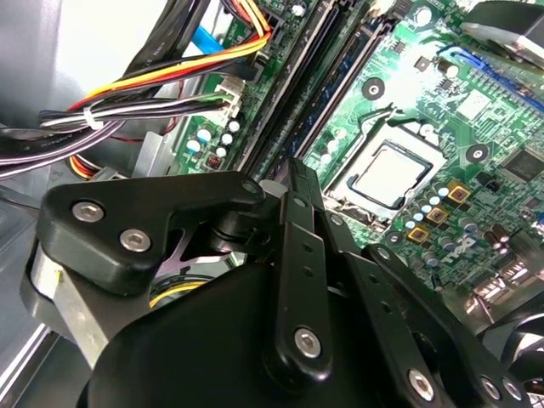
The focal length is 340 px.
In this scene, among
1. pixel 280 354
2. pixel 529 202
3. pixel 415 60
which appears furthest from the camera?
pixel 529 202

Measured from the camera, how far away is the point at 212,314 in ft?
0.23

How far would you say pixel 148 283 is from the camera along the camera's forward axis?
0.07m

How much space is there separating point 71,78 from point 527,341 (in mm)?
311

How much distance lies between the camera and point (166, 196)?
0.303 feet

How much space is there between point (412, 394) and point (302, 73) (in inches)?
5.80

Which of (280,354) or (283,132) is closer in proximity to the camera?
(280,354)

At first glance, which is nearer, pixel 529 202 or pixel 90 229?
pixel 90 229

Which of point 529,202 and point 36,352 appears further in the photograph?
point 529,202

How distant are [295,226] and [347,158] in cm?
10.8

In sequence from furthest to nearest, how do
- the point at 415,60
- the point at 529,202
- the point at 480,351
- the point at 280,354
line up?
1. the point at 529,202
2. the point at 415,60
3. the point at 480,351
4. the point at 280,354

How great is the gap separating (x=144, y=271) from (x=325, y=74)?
0.457ft

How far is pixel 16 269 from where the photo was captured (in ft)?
0.48

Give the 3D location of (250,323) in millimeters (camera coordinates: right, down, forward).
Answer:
(-4, 26, 72)

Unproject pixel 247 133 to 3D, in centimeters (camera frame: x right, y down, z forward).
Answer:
(-1.3, -3.7, 18.7)

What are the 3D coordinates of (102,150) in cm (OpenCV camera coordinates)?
(-11.1, -3.4, 22.1)

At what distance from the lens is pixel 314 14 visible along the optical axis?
149 millimetres

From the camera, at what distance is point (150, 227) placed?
0.262 ft

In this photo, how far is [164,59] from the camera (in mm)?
128

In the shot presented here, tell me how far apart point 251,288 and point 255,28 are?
107mm

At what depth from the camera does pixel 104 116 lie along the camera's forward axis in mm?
136

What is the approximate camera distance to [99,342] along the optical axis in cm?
6.5

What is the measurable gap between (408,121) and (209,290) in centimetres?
15.6
